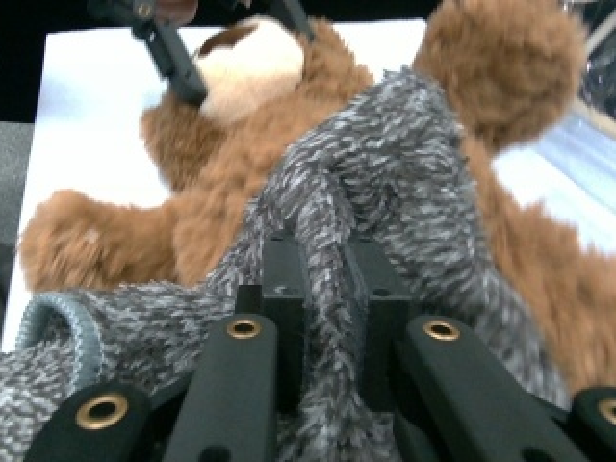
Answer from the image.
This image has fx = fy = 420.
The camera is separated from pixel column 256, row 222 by 0.111 metres.
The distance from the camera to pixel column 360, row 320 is 0.078 metres.
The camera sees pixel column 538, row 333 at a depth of 0.091 metres.
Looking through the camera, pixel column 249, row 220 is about 0.115 metres away.
